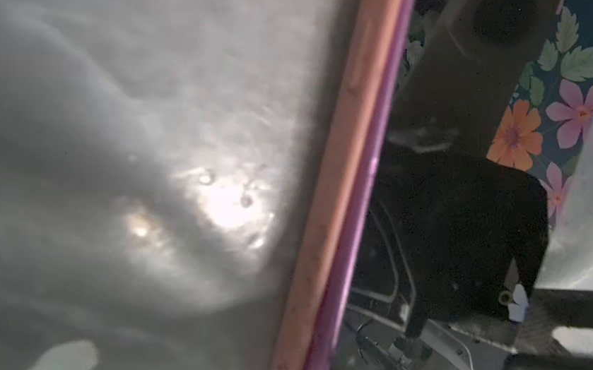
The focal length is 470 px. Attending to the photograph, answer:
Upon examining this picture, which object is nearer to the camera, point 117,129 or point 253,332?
point 117,129

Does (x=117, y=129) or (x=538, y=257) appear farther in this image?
(x=538, y=257)

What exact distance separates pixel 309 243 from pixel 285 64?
0.111 ft

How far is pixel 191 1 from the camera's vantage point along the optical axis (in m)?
0.071

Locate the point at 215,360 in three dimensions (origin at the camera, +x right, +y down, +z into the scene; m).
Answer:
(-0.016, 0.034, 0.100)

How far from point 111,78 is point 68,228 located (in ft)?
0.073

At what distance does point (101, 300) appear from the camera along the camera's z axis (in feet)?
0.270

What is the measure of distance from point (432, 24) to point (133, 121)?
57 millimetres

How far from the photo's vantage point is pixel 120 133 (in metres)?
0.073

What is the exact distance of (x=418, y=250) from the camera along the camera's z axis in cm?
10.1

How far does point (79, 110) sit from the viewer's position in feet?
0.228

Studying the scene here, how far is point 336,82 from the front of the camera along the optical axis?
0.290 feet

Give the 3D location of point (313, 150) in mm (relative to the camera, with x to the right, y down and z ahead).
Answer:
(4, -6, 92)

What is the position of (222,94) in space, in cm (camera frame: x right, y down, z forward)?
(-1.1, -1.4, 7.8)

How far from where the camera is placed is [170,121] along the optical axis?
0.076 m

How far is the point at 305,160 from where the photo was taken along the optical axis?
92 millimetres

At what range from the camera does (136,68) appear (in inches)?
2.78

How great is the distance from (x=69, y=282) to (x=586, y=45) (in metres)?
0.108

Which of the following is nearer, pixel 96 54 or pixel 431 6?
pixel 96 54

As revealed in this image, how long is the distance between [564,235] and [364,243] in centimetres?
10.5

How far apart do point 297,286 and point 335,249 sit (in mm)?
14
